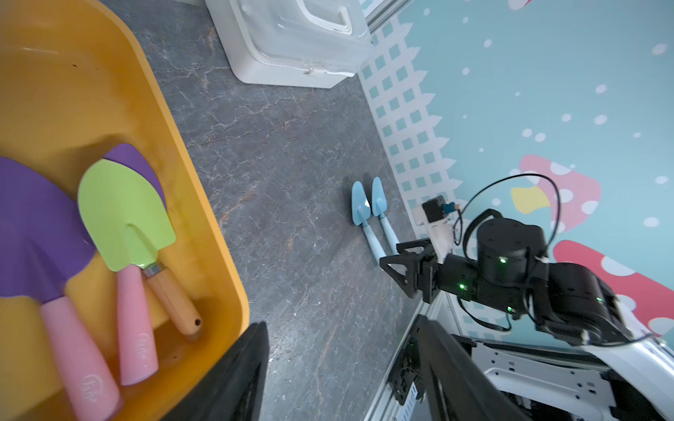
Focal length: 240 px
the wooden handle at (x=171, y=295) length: 71 mm
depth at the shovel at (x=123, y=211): 238 mm
